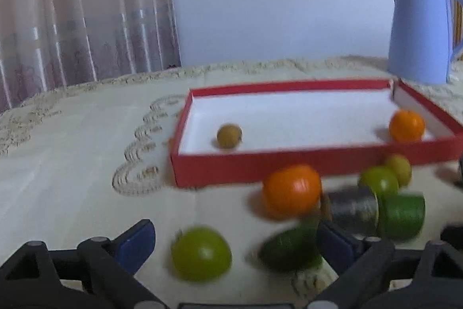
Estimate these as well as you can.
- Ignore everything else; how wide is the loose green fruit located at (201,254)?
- Approximately 35 millimetres.
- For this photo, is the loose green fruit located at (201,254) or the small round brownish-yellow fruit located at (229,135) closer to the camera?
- The loose green fruit, I think.
